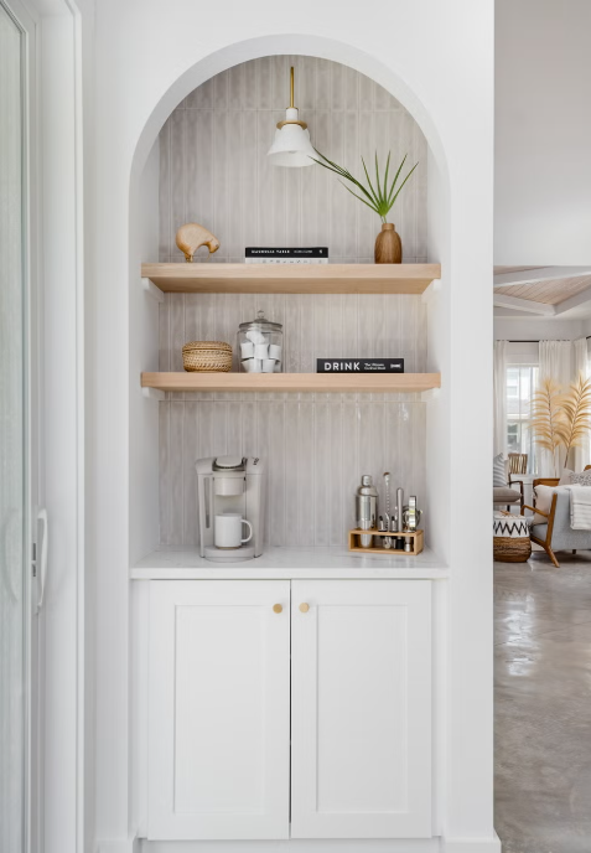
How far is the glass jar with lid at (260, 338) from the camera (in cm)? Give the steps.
Opposite edges: (260, 310), (260, 373)
Real size ≈ 20.9 cm
Size in the image = 373 − 310 = 63 px
Focal length ≈ 710 px
Distance from the camera = focal length × real size / size in the image = 710 × 20.9 / 63 = 235.5 cm
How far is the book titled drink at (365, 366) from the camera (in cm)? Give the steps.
Opposite edges: (316, 365), (404, 365)
Real size ≈ 28.3 cm
Size in the image = 404 − 316 = 88 px
Distance from the camera = focal length × real size / size in the image = 710 × 28.3 / 88 = 228.3 cm
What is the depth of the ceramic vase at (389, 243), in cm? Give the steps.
Opposite edges: (387, 222), (387, 264)
Real size ≈ 14.1 cm
Size in the image = 264 − 222 = 42 px
Distance from the camera = focal length × real size / size in the image = 710 × 14.1 / 42 = 238.4 cm
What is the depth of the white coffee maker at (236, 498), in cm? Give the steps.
Opposite edges: (229, 456), (234, 561)
Real size ≈ 35.2 cm
Size in the image = √((234 − 229)² + (561 − 456)²) = 105 px
Distance from the camera = focal length × real size / size in the image = 710 × 35.2 / 105 = 238.0 cm
